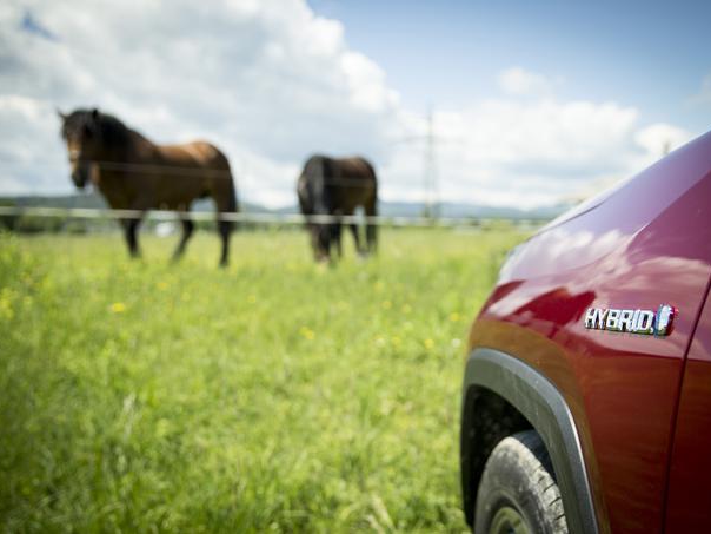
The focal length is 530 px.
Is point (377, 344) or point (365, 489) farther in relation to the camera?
point (377, 344)

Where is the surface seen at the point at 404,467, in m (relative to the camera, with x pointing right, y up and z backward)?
(0.23, -0.96, -2.56)

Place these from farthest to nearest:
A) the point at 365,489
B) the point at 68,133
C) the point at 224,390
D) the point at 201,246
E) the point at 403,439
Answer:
the point at 201,246, the point at 68,133, the point at 224,390, the point at 403,439, the point at 365,489

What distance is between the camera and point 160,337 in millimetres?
4481

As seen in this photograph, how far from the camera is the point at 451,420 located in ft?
10.1

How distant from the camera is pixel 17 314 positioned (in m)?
4.74

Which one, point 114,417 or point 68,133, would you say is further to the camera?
point 68,133

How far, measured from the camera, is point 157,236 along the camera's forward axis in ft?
35.3

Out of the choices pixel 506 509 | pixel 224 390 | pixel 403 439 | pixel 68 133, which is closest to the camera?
pixel 506 509

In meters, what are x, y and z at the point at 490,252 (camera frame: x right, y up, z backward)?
(1.99, 0.21, -7.87)

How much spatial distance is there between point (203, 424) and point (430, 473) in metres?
1.37

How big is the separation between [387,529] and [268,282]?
5.12 metres

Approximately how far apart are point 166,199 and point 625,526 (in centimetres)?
1047

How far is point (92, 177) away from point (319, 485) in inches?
322

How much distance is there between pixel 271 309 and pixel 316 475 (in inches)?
125

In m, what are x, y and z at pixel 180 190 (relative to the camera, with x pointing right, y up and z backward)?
(-3.50, 1.53, -10.65)

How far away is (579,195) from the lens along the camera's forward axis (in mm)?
2129

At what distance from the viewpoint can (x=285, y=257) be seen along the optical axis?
9474mm

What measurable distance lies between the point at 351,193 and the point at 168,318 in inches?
339

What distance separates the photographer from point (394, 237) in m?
12.2

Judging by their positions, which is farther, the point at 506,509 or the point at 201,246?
the point at 201,246

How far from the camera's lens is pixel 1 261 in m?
6.41

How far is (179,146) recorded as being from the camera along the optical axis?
11203 millimetres
